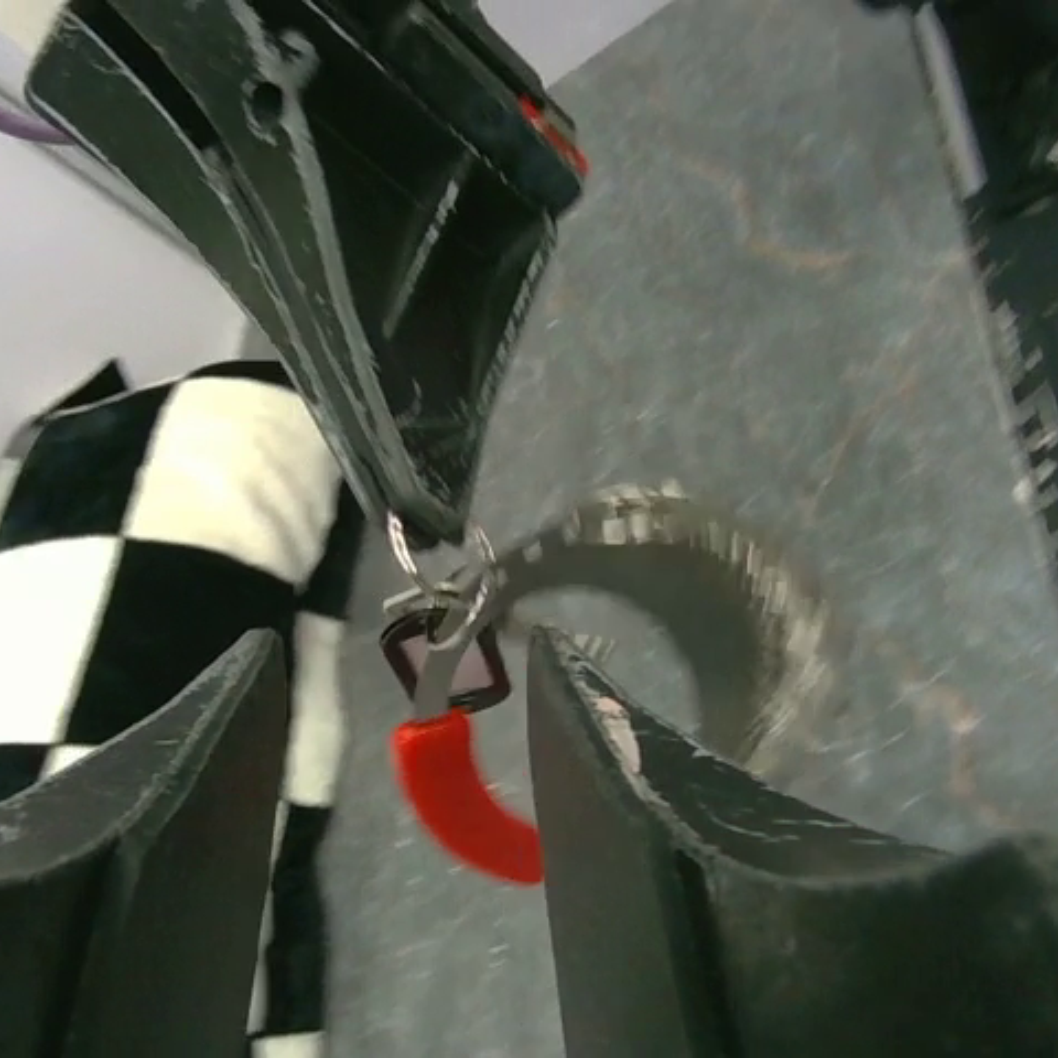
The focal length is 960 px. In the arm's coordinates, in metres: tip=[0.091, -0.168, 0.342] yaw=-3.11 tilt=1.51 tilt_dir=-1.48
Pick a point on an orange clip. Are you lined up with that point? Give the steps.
Orange clip: at (448, 748)
Where the gripper would land if it went straight down: (1040, 944)
Error right in the picture ≈ -0.016 m
Error up in the picture ≈ -0.003 m
Picture right, in the arm's axes = (cos(yaw), sin(yaw)) = (cos(-3.11), sin(-3.11)) = (-1.000, -0.032)
Picture up, in the arm's axes = (-sin(yaw), cos(yaw)) = (0.032, -1.000)
Move = error right × picture right + error up × picture up = -0.016 × (-1.000, -0.032) + (-0.003) × (0.032, -1.000) = (0.016, 0.004) m
Target = tip + move = (0.091, -0.168) + (0.016, 0.004) = (0.107, -0.164) m
Length of the move = √(0.016² + 0.004²) = 0.016 m
Lined up (within 0.02 m)? 0.016 < 0.02, so yes
